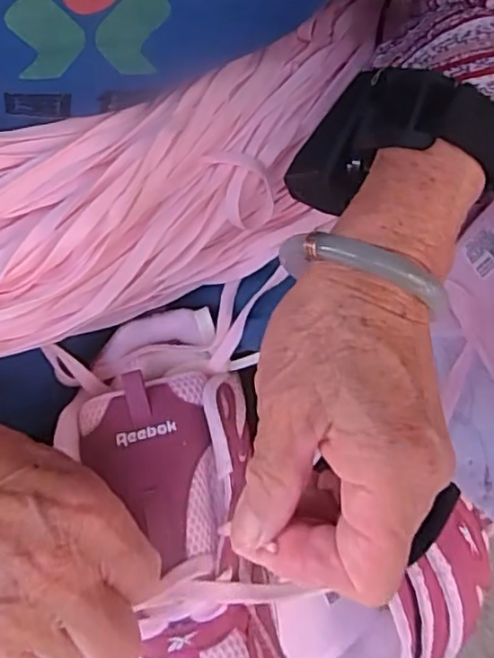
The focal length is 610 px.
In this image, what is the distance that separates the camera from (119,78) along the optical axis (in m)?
0.258

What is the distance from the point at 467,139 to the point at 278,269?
0.140 m

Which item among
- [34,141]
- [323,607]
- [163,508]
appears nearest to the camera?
[34,141]

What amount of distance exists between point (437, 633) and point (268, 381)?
0.345 m

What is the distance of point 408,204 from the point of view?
0.215 m

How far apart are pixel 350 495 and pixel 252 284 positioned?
0.157m

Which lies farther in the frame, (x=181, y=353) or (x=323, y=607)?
(x=323, y=607)

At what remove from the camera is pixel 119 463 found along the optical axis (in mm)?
323

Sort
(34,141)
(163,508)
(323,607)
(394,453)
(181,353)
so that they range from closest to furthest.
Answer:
(394,453), (34,141), (163,508), (181,353), (323,607)

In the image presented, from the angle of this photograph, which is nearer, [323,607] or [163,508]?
[163,508]

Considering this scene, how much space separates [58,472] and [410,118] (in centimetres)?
20.3

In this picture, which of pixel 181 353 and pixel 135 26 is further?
pixel 181 353

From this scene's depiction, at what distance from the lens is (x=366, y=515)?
20.8 cm

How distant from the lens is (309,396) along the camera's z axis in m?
0.214

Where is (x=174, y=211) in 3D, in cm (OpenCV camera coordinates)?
(-3.6, -6.0, 29.6)

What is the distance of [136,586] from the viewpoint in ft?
0.945

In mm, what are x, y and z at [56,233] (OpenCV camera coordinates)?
(-87, -45, 275)

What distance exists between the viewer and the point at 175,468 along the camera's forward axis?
322mm

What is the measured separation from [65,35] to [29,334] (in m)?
0.155

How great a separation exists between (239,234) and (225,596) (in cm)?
16.9

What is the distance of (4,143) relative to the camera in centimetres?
28.0

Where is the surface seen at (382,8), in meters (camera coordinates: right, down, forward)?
(0.075, -0.176, 0.302)

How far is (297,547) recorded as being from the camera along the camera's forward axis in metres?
0.230
